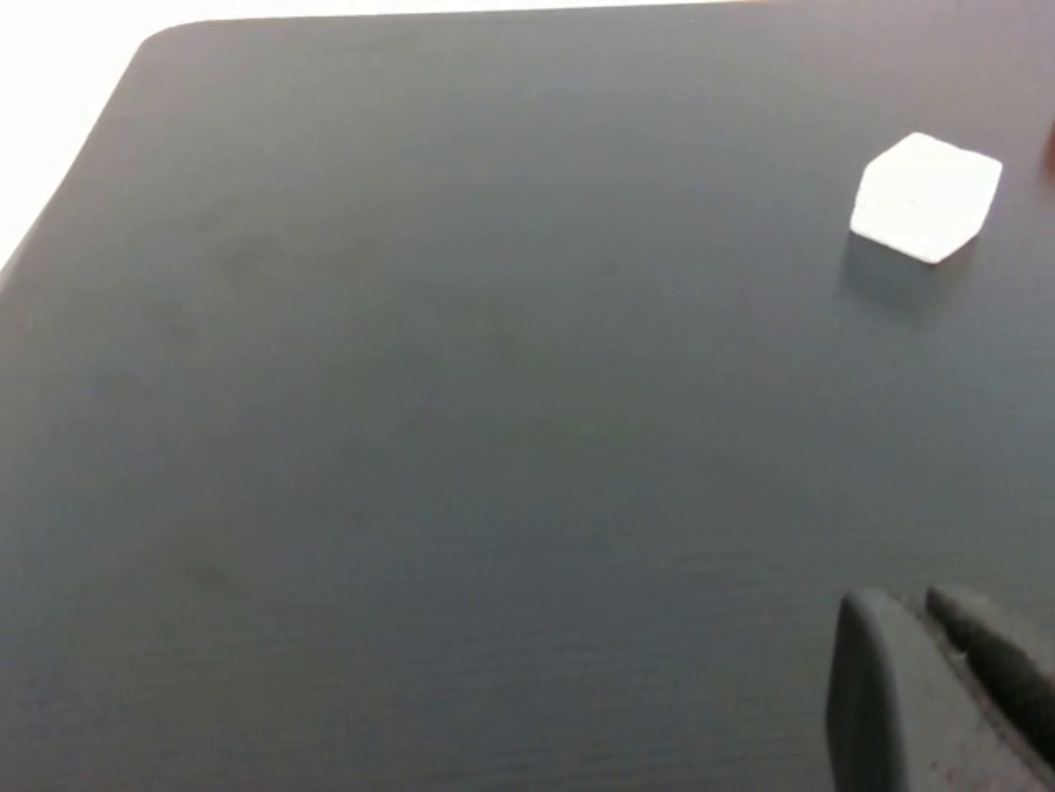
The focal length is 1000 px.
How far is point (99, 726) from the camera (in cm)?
22.4
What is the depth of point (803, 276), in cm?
35.1
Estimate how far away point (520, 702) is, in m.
0.226
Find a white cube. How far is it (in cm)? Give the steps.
Position in the image: (925, 193)
Edges: (862, 177), (984, 219)
Size in pixels = √((984 − 862)² + (219 − 177)²) = 129 px
Physical size ≈ 4.6 cm
Depth = focal length × physical size ÷ size in pixels = 1000 × 4.6 ÷ 129 = 35.7 cm
